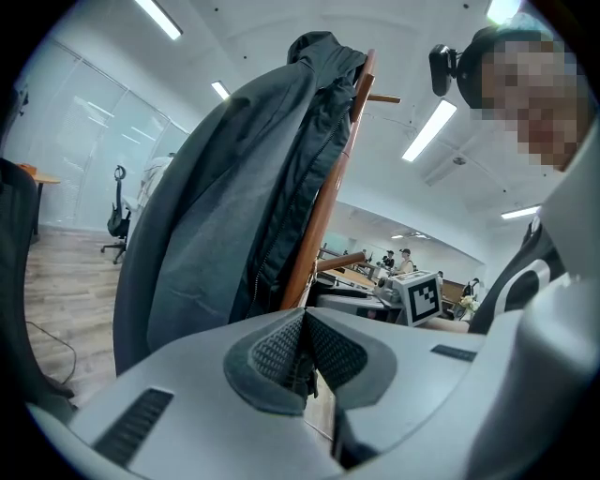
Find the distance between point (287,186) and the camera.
191 millimetres.
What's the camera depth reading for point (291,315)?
92 millimetres.
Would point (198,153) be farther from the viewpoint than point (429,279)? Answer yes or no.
No.
